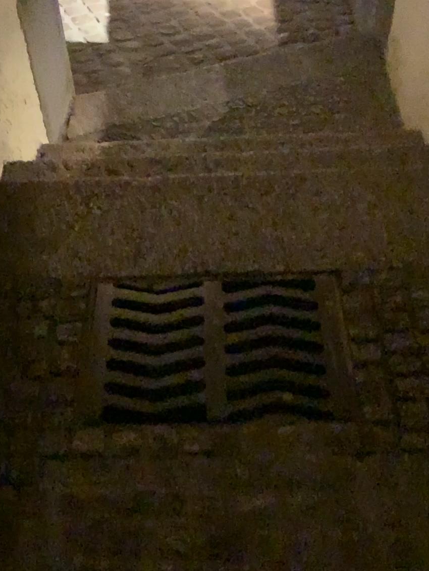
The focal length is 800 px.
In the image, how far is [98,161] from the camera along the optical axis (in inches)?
92.2

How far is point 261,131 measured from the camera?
286 cm

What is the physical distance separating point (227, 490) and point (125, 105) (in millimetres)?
2066

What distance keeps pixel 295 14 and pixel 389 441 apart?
9.59 ft

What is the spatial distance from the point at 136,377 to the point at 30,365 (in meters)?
0.21

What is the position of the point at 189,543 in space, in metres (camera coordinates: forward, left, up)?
(1.29, 0.04, -0.42)

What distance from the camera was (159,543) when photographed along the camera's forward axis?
1.29 meters

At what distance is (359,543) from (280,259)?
669 mm

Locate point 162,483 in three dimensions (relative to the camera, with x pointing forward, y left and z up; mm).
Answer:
(1390, 90, -344)

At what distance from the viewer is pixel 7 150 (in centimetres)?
233

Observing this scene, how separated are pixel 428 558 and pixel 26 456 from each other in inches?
27.5

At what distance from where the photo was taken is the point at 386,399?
4.99 feet

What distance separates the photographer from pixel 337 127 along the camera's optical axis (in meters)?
2.87

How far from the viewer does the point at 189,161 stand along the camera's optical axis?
2.37 metres

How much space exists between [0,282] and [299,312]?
651 mm

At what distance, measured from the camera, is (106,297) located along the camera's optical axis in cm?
170

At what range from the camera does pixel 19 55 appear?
240 cm

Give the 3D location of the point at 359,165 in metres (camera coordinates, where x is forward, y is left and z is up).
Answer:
(2.03, -0.36, 0.30)
